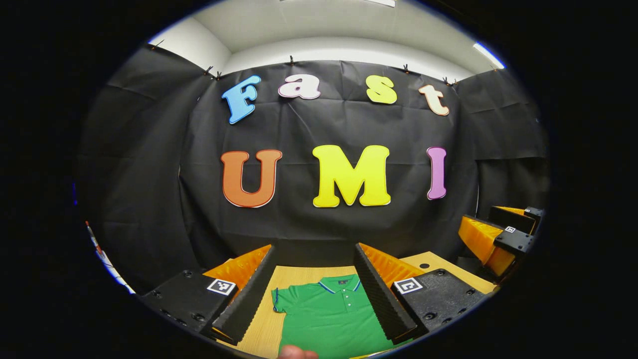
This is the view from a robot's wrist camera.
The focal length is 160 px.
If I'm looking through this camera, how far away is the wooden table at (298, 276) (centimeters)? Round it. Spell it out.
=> Fifty-four centimetres.
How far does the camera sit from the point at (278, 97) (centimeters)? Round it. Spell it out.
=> Sixty-eight centimetres.
